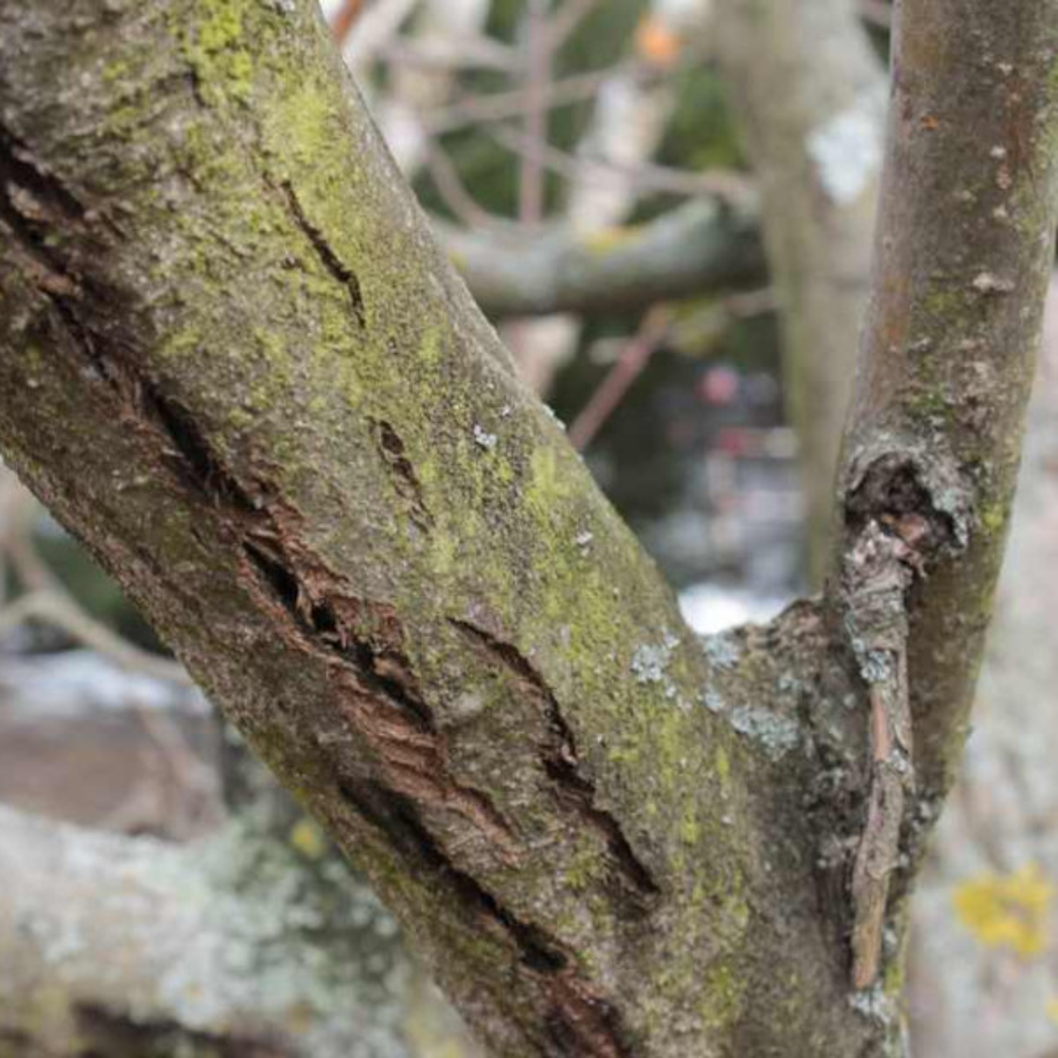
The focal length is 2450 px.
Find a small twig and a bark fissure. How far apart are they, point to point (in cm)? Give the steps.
Small twig: at (887, 722), depth ≈ 53.6 cm
Bark fissure: at (568, 771), depth ≈ 50.1 cm
Gap across the image ≈ 7.4 cm
Depth gap = 53.6 - 50.1 = 3.5 cm
Distance = √(gap across the image² + depth gap²) = √(7.4² + 3.5²) = 8.2 cm
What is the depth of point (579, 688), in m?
0.50
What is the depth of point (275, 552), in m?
0.46
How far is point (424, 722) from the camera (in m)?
0.48
